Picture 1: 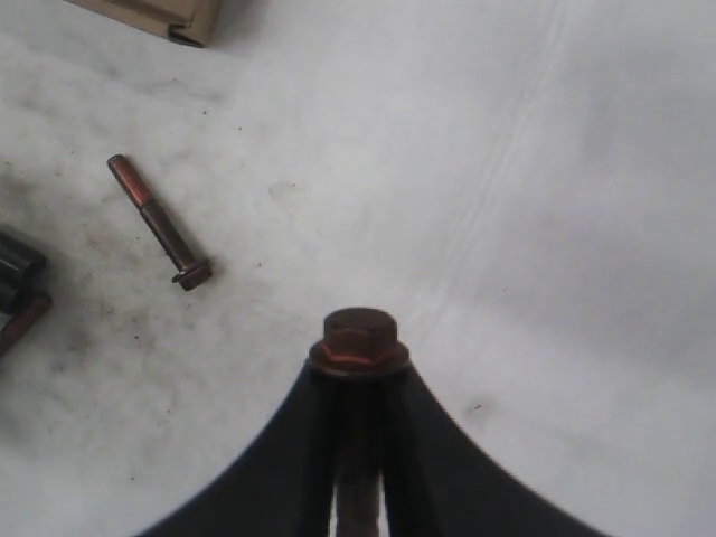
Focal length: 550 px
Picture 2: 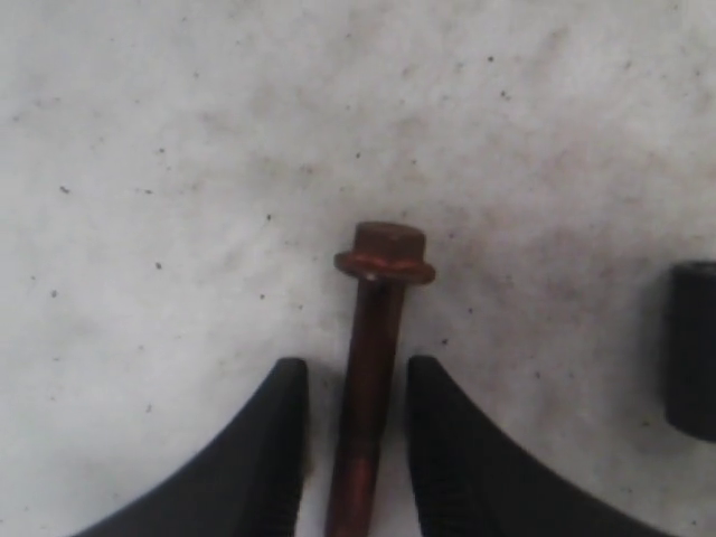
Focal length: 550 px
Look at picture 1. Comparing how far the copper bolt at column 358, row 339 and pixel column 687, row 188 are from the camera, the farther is pixel column 687, row 188.
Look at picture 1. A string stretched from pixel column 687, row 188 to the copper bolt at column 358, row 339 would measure 22 centimeters.
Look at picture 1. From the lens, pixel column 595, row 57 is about 25 centimeters away.
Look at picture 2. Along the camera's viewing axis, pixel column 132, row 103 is 11 centimeters out.
